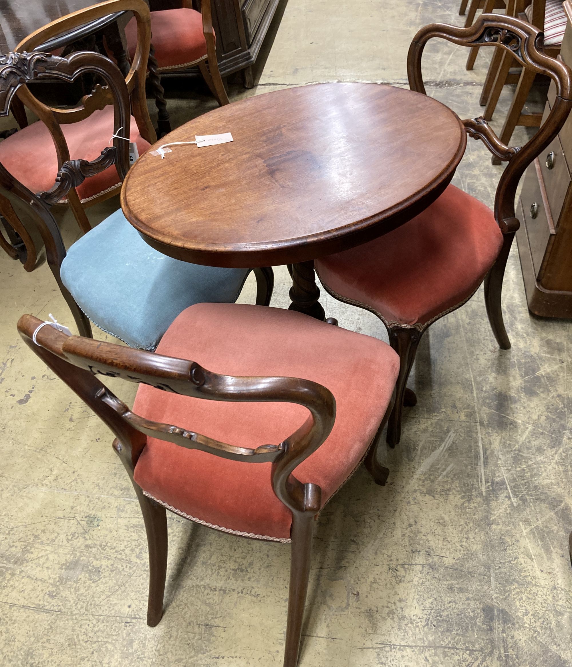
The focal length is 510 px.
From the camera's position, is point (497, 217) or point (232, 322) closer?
point (232, 322)

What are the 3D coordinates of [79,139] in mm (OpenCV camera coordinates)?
(-735, -688, 1802)

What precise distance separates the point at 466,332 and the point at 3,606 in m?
1.59

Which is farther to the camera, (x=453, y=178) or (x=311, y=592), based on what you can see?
(x=453, y=178)

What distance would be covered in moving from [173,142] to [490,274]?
3.22ft

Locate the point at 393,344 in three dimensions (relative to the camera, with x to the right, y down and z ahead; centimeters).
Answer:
(28, 3, 129)

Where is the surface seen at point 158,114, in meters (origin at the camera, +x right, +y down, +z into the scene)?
(-0.70, -1.21, 2.80)

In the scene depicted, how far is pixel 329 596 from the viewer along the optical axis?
1.23 metres

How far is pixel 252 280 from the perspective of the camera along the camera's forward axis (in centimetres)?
211

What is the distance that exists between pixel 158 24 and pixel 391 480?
2.46 m

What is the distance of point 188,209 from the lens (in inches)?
44.8

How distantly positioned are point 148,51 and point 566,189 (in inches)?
54.2

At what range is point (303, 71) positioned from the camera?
131 inches

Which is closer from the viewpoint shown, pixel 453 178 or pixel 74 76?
pixel 74 76

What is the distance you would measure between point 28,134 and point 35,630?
1.64 m

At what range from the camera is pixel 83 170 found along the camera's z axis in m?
1.47

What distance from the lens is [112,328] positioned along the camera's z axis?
1345 millimetres

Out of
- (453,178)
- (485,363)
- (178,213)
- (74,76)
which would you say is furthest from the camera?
(453,178)

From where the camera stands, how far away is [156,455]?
938 millimetres

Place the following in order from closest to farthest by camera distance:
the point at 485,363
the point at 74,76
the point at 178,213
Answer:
the point at 178,213 → the point at 74,76 → the point at 485,363

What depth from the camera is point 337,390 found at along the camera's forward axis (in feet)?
3.26

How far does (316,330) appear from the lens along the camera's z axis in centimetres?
113

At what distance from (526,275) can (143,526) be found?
1.56 meters
